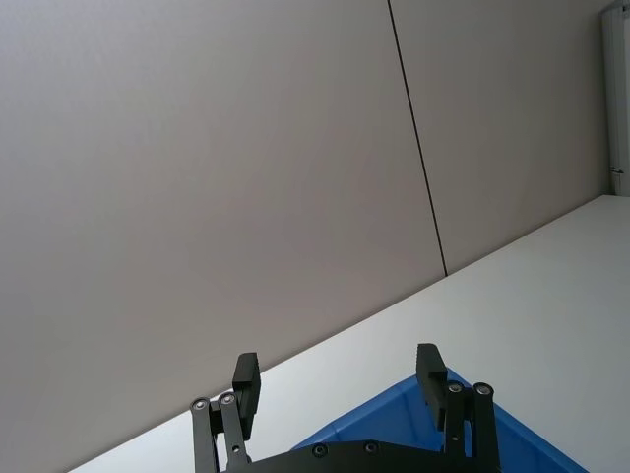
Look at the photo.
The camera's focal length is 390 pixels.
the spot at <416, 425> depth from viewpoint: 377 millimetres.
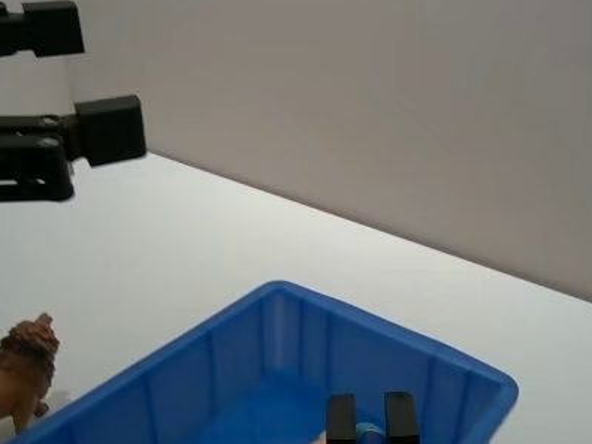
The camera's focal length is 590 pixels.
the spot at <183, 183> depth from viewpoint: 728 millimetres.
